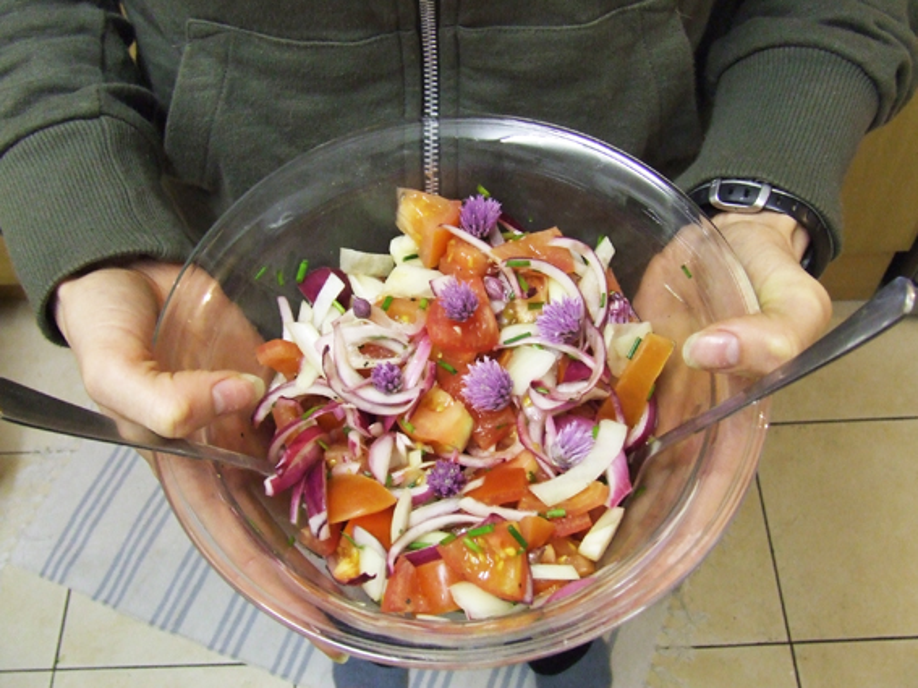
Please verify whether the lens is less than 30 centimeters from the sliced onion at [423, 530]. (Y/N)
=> N
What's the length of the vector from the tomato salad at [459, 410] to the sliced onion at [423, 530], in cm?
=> 5.5
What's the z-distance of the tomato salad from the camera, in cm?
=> 44.5
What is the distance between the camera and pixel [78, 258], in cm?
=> 45.2
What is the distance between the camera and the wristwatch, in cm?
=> 48.0
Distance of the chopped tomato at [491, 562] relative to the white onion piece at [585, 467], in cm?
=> 5.7
